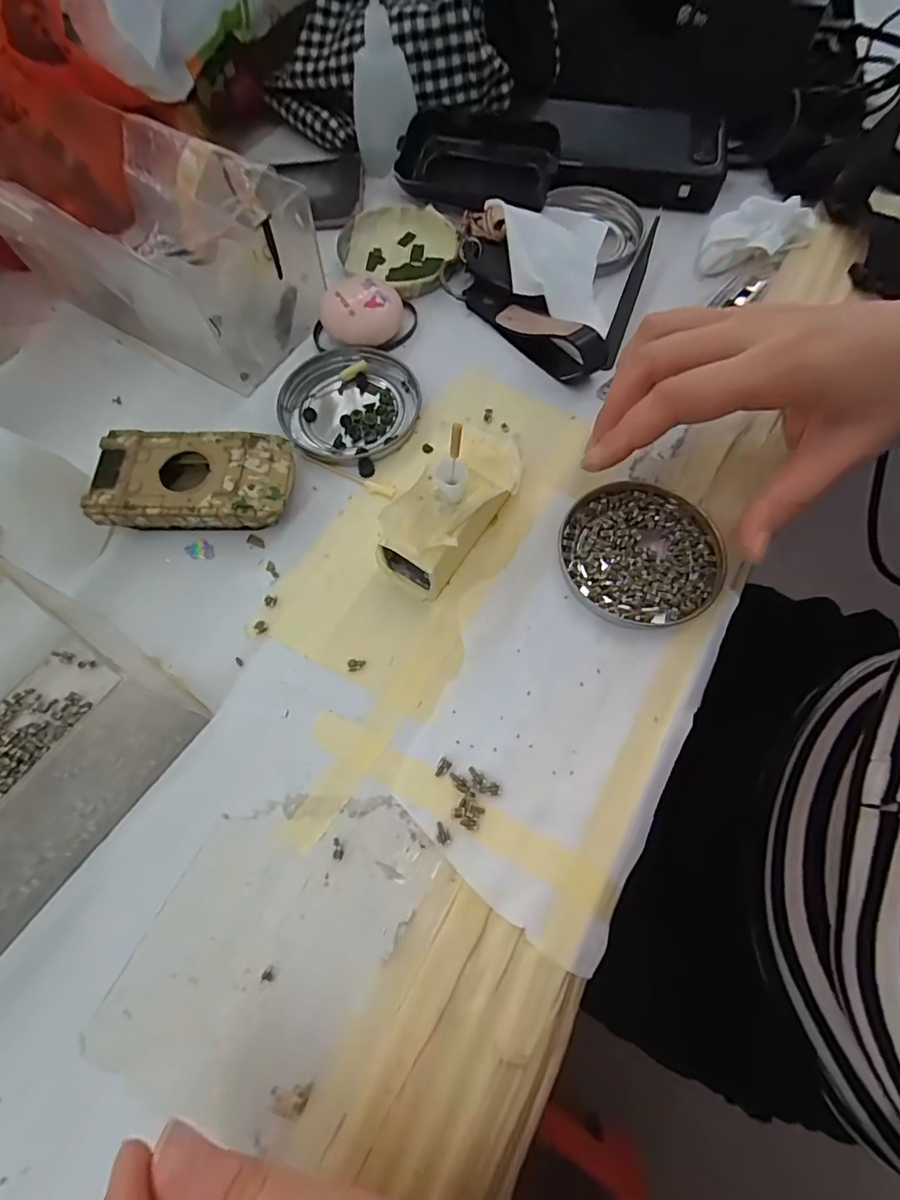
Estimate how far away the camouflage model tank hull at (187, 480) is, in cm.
26.3
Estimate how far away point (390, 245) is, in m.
0.333
